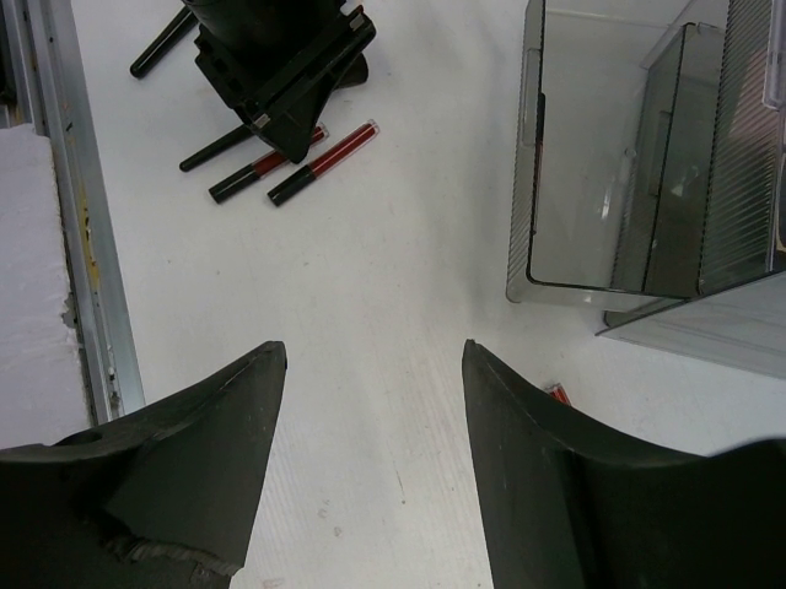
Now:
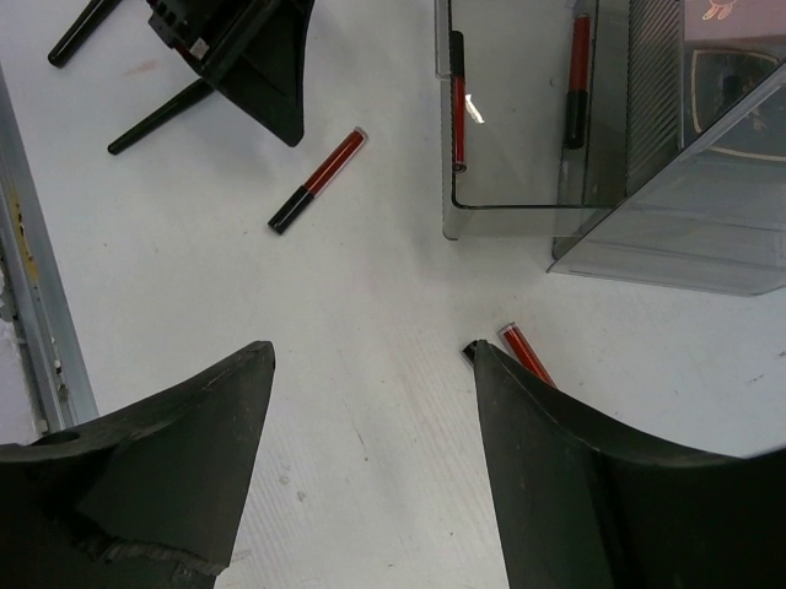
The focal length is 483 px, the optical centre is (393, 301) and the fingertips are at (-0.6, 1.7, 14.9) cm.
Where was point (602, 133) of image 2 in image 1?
[673, 211]
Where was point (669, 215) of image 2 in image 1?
[738, 313]
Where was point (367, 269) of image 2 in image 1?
[422, 313]
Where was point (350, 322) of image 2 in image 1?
[400, 364]
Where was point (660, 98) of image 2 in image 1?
[747, 206]
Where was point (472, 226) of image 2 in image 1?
[538, 296]
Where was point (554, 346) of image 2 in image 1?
[596, 410]
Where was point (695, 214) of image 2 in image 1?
[764, 316]
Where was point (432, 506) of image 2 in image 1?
[463, 555]
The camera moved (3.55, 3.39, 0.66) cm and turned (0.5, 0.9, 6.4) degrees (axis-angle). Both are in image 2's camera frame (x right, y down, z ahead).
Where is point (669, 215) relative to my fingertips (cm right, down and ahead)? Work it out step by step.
Same point in image 1: (738, 313)
Lens distortion: small
Without the rotation = (738, 313) rotated by (-0.5, -0.9, -6.4) degrees = (726, 279)
Shift in y = 279 − 215 = 64 px
Pixels from centre = 279 − 301 = -22 px
Depth = (focal length × move down − pixels from centre × move ahead) / shift = (483 × 3.39 − (-22) × 0.66) / 64 = (1637.37 − (-14.52)) / 64 = 1651.89 / 64 = 25.8 cm
Right of the camera ≈ 15.0 cm
Down from the camera ≈ -4.7 cm
Offset = (right, down, depth) − fingertips = (15.0, -4.7, 25.8) − (-0.6, 1.7, 14.9) = (15.6, -6.4, 10.9) cm
Between the fingers? no
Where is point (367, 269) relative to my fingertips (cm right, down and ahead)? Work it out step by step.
Same point in image 1: (422, 313)
Lens distortion: small
Without the rotation = (422, 313) rotated by (-0.5, -0.9, -6.4) degrees = (416, 314)
Shift in x = 416 − 367 = 49 px
Pixels from centre = 416 − 393 = 23 px
Depth = (focal length × move right − pixels from centre × move ahead) / shift = (483 × 3.55 − 23 × 0.66) / 49 = (1714.65 − 15.18) / 49 = 1699.47 / 49 = 34.7 cm
Right of the camera = (x − centre x) × depth / focal length = (367 − 393) × 34.7 / 483 = -1.9 cm
Down from the camera = (y − centre y) × depth / focal length = (269 − 301) × 34.7 / 483 = -2.3 cm
Offset = (right, down, depth) − fingertips = (-1.9, -2.3, 34.7) − (-0.6, 1.7, 14.9) = (-1.3, -4.0, 19.8) cm
Between the fingers? no
